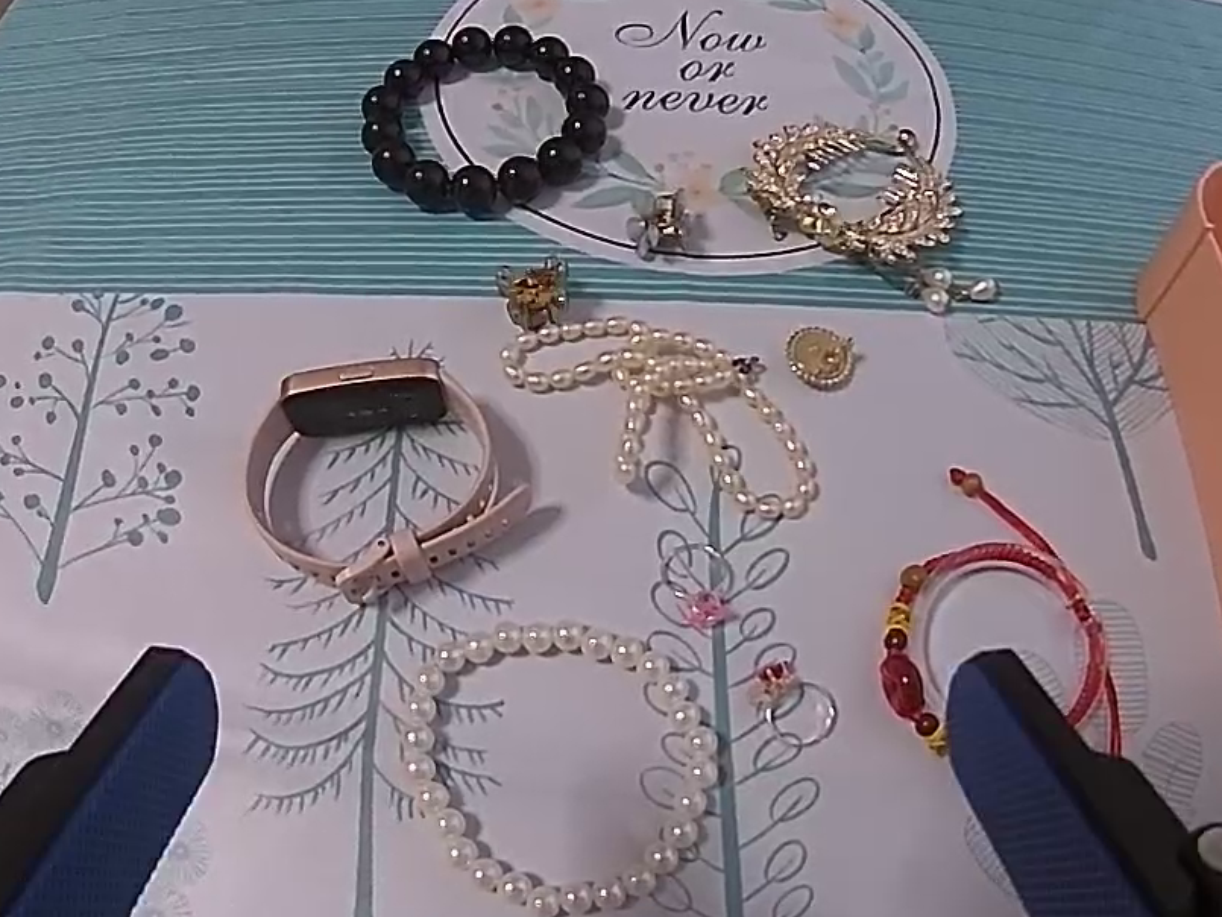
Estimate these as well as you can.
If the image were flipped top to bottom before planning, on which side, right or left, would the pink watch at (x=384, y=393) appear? Left
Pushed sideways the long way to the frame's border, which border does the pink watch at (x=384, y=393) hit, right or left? Right
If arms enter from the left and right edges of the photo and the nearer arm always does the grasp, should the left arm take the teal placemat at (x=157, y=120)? Yes
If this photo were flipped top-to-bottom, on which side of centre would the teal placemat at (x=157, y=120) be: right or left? Left
